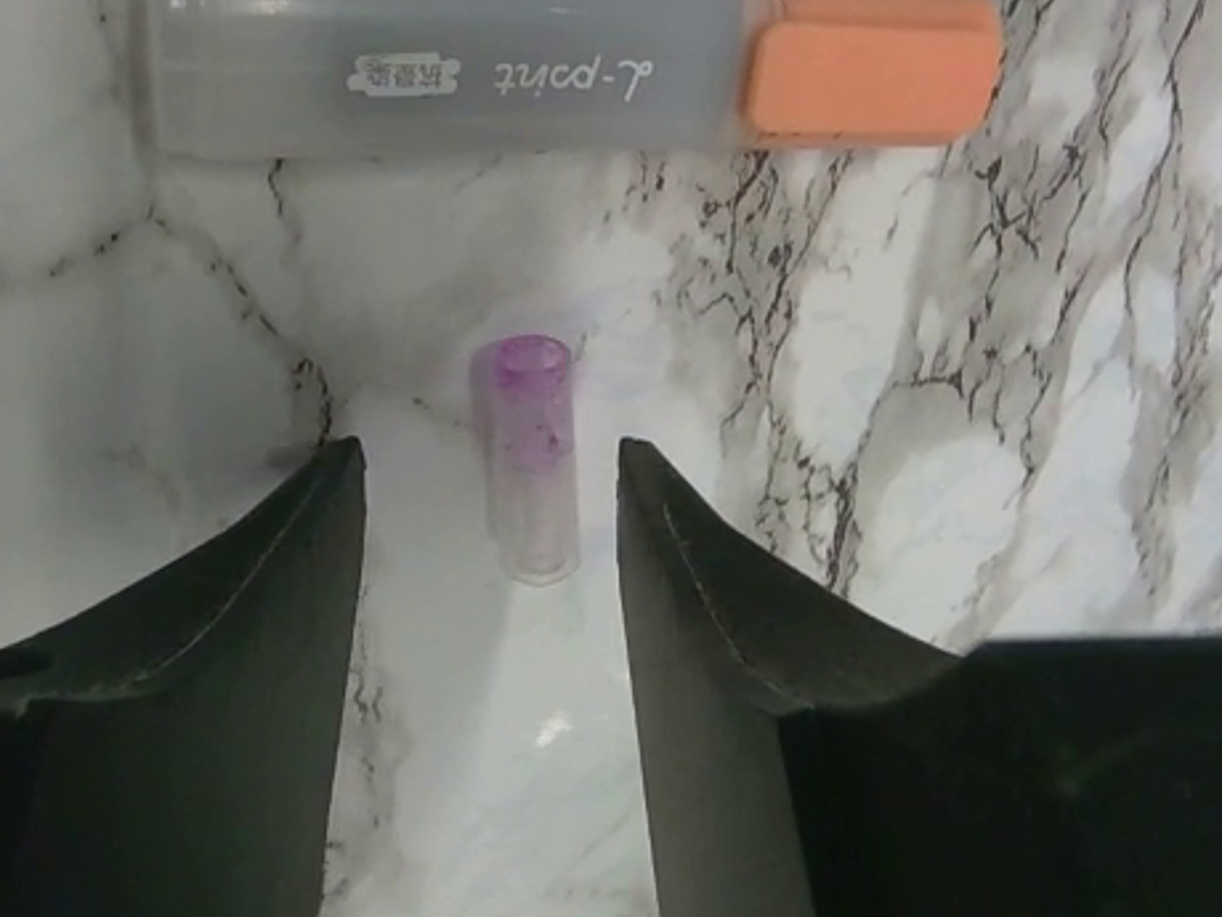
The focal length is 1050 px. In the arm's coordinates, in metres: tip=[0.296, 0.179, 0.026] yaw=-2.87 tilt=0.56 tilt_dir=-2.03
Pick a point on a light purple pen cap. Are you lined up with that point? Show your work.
Light purple pen cap: pixel (527, 410)
Where the gripper would land: (457, 418)
Gap right in the picture ≈ 0.010 m
Gap up in the picture ≈ 0.000 m
Picture right, in the arm's axes = (cos(yaw), sin(yaw)) = (cos(-2.87), sin(-2.87)) = (-0.963, -0.268)
Picture up, in the arm's axes = (-sin(yaw), cos(yaw)) = (0.268, -0.963)
Move = gap right * picture right + gap up * picture up = 0.010 * (-0.963, -0.268) + 0.000 * (0.268, -0.963) = (-0.010, -0.003) m
Target = tip + move = (0.296, 0.179) + (-0.010, -0.003) = (0.286, 0.176) m
Length of the move = sqrt((-0.010)^2 + (-0.003)^2) = 0.010 m
Lined up (within 0.02 m)? 0.010 < 0.02, so yes
